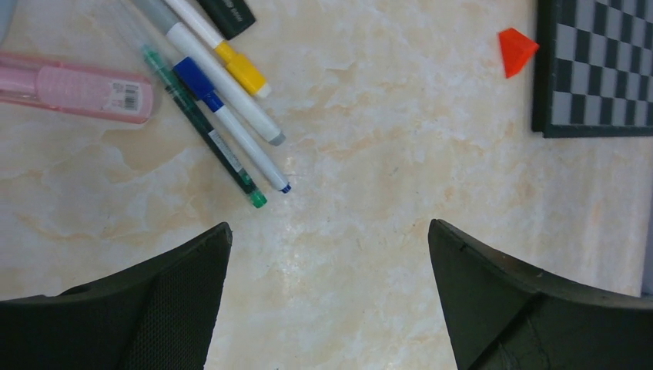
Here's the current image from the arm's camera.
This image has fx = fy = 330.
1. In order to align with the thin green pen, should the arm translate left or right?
Pretty sure it's left.
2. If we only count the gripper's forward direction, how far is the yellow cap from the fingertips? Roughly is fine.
4 inches more.
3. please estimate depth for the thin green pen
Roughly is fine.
It's roughly 7 inches from the lens.
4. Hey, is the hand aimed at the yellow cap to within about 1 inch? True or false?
false
